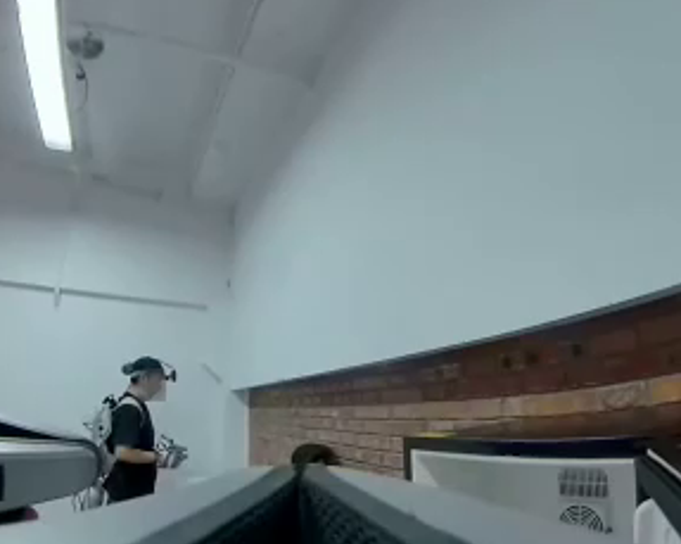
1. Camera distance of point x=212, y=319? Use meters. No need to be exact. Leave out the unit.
2.9
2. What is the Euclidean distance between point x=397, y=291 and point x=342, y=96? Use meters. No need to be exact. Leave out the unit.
1.0
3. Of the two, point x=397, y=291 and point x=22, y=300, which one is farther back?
point x=22, y=300
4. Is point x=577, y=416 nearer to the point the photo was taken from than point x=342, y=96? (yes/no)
Yes.
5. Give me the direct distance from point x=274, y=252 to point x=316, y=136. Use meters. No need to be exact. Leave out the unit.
0.7
